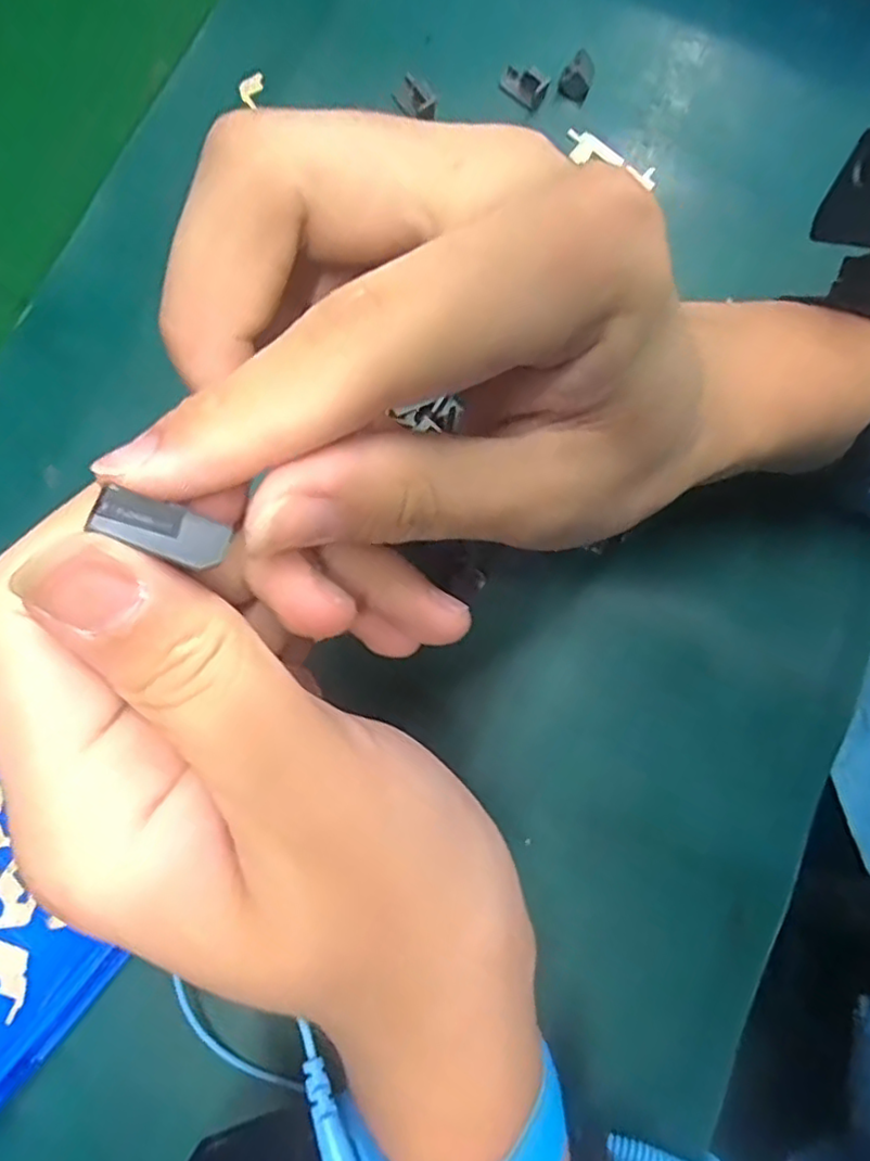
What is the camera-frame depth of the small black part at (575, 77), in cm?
30.8
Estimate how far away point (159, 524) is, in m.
0.12
